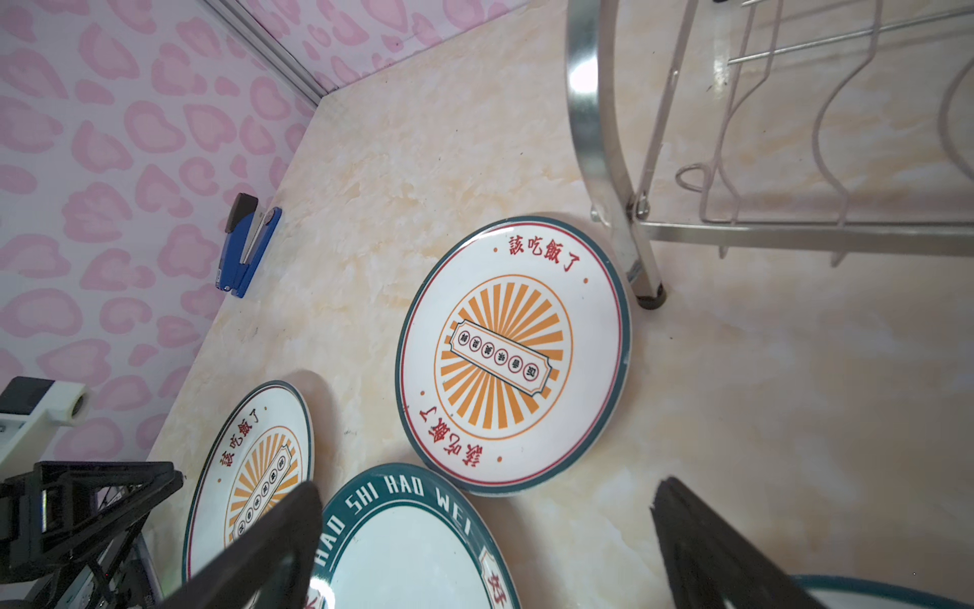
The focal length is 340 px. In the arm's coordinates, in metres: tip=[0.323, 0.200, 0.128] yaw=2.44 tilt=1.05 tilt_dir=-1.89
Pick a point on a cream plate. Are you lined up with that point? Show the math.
Cream plate: at (512, 356)
Spot straight below the gripper: (599, 494)
Error right in the image ≈ -0.046 m
Error up in the image ≈ 0.079 m
Image right, in the arm's axes = (cos(yaw), sin(yaw)) = (cos(2.44), sin(2.44)) = (-0.764, 0.645)
Image up, in the arm's axes = (-sin(yaw), cos(yaw)) = (-0.645, -0.764)
Move = error right * image right + error up * image up = -0.046 * (-0.764, 0.645) + 0.079 * (-0.645, -0.764) = (-0.016, -0.090) m
Goal = tip + move = (0.323, 0.200) + (-0.016, -0.090) = (0.307, 0.110) m
Length of the move = sqrt((-0.016)^2 + (-0.090)^2) = 0.091 m
Lined up (within 0.02 m)? 0.091 >= 0.02, so no
